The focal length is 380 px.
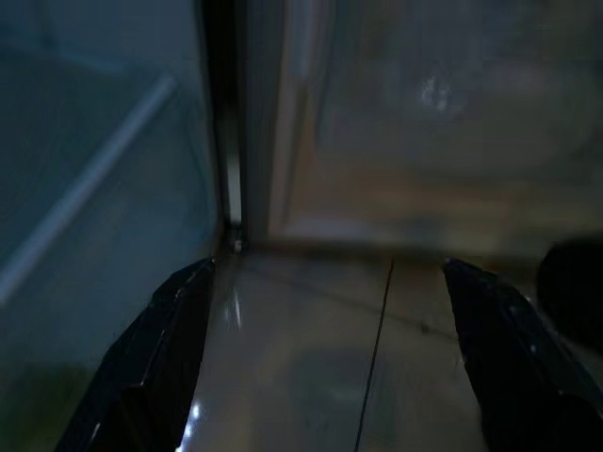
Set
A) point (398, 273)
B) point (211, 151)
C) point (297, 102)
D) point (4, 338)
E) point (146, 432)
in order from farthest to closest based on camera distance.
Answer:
point (398, 273)
point (211, 151)
point (297, 102)
point (4, 338)
point (146, 432)

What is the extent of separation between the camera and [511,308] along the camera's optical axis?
78 millimetres

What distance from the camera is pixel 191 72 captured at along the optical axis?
306 millimetres

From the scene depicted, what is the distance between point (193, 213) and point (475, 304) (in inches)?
14.47

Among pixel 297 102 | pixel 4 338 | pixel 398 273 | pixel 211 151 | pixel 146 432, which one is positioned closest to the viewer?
pixel 146 432

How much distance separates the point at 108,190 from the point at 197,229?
0.184 metres

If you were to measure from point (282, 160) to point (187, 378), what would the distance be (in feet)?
1.002

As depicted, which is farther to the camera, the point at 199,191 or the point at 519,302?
the point at 199,191

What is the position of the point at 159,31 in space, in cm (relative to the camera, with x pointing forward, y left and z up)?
(27.6, 10.5, 14.3)

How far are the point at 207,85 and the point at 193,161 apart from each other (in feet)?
0.291

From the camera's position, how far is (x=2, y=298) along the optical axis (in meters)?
0.195

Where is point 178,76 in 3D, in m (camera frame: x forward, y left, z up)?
(0.306, 0.101, 0.121)

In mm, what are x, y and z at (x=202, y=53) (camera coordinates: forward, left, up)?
(292, 78, 134)

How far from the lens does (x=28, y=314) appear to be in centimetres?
21.7

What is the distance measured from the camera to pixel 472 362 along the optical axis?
89mm

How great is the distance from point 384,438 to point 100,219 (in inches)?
16.34

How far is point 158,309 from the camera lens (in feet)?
0.264

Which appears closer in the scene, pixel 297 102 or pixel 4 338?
pixel 4 338

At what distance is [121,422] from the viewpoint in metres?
0.064

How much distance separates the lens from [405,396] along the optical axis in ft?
1.599

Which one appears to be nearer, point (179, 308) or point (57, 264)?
point (179, 308)

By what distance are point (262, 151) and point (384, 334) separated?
0.320m

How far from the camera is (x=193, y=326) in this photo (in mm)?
90
